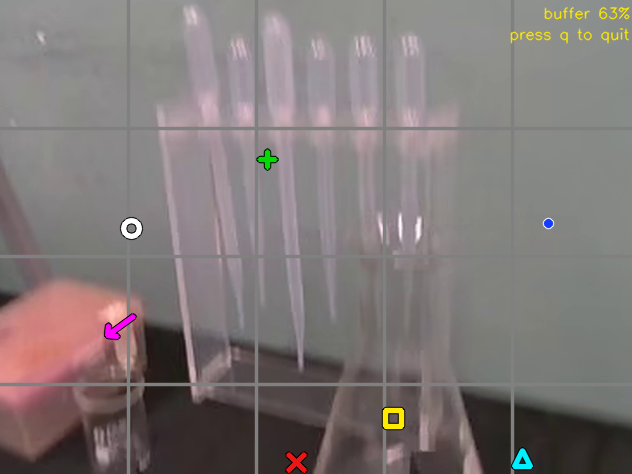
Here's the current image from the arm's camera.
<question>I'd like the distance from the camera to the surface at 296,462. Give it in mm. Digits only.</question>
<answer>380</answer>
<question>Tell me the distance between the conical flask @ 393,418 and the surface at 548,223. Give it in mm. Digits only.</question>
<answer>356</answer>
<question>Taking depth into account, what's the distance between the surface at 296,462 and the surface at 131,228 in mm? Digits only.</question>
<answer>547</answer>
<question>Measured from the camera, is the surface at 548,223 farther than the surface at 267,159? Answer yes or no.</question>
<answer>yes</answer>
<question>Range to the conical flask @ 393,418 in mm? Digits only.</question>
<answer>339</answer>
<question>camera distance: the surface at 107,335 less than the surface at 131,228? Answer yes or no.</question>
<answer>yes</answer>
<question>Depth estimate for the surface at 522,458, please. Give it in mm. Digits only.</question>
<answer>384</answer>
